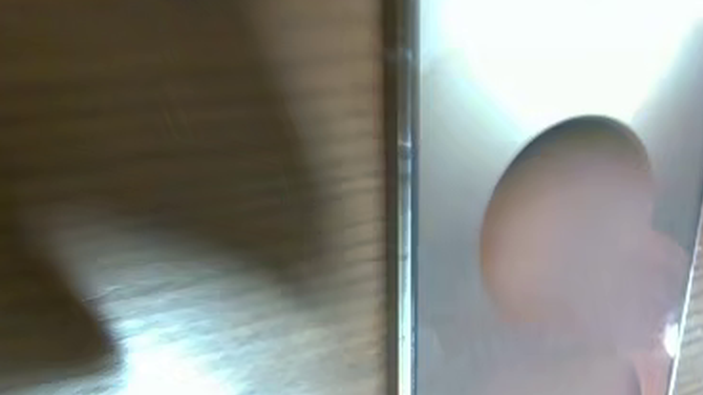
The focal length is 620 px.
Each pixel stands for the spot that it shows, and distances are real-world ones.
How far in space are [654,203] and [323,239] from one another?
0.081m

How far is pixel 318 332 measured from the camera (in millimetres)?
121

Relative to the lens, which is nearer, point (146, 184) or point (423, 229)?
point (146, 184)

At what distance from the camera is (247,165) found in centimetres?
10.6

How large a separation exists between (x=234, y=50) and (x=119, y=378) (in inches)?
2.34

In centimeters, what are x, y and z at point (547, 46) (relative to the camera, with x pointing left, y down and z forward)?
(-3.6, -2.8, 12.2)

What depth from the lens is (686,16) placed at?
13.5 centimetres

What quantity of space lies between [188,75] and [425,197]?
0.162ft

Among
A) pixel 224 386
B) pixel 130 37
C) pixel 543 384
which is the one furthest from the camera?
pixel 543 384

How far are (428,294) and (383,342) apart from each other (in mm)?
14

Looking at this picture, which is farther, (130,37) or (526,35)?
(526,35)

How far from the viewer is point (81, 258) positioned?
0.096 m

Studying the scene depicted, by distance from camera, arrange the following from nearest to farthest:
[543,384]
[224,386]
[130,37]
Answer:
[130,37] → [224,386] → [543,384]

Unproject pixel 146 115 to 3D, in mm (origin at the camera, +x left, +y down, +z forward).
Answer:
(32, -13, 96)

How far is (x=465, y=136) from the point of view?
119mm

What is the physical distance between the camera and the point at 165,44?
3.75 inches

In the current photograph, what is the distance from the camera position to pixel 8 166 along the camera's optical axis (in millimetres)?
88

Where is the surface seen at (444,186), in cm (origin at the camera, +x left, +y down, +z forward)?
(-1.7, -0.2, 12.1)

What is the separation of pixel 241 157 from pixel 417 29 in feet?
0.124

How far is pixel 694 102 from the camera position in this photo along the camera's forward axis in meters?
0.144

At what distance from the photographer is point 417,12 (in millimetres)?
111
